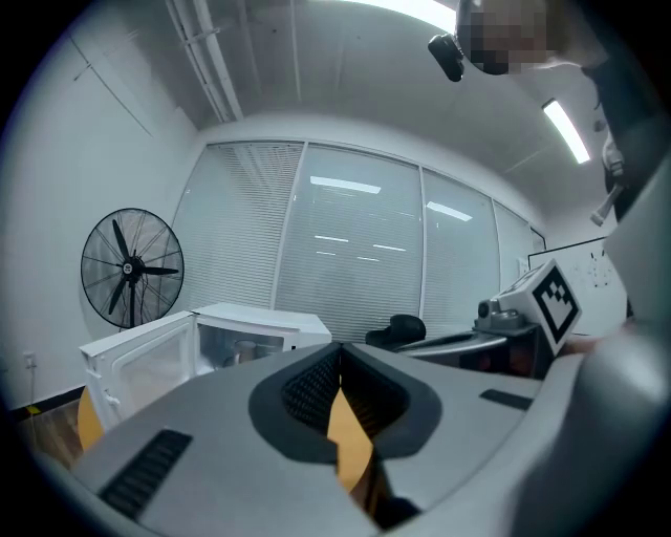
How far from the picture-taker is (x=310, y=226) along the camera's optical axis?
1130mm

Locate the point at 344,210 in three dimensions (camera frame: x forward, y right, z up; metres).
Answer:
(1.170, 0.053, 0.442)

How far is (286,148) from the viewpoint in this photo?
1.199m

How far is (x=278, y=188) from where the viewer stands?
1.141 metres

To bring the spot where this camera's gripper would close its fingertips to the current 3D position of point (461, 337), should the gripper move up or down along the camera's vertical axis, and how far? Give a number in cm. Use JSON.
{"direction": "down", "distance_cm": 2.9}

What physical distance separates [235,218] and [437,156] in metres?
2.119

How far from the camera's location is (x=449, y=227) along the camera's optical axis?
1.260 metres

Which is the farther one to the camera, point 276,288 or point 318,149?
point 318,149

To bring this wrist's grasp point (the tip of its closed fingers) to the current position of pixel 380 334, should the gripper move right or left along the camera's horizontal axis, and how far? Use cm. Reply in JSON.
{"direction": "right", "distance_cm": 25.7}

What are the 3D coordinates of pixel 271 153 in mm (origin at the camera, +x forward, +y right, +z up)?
(1175, -594, 1024)

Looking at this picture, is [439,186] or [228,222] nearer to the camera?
[228,222]

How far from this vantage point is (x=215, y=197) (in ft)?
3.508

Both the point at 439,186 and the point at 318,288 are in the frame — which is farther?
the point at 439,186

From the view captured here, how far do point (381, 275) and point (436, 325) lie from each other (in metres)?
0.645

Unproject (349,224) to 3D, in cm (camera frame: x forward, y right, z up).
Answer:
(115.9, 9.1, 32.3)

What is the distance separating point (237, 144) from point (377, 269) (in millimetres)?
1754

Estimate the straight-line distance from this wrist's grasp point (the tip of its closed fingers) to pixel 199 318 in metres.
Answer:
0.514

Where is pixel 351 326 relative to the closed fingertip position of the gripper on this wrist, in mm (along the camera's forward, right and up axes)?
(959, 92, -360)

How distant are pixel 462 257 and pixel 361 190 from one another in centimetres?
110.4

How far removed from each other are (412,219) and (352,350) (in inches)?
53.62

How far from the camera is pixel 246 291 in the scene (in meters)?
1.021

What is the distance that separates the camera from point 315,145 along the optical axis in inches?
48.29

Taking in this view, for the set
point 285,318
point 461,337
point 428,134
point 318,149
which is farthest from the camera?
point 428,134

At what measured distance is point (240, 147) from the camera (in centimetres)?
115.1

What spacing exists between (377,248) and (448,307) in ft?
2.619

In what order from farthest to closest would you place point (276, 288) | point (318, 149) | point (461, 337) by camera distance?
1. point (318, 149)
2. point (276, 288)
3. point (461, 337)

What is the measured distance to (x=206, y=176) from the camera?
3.534ft
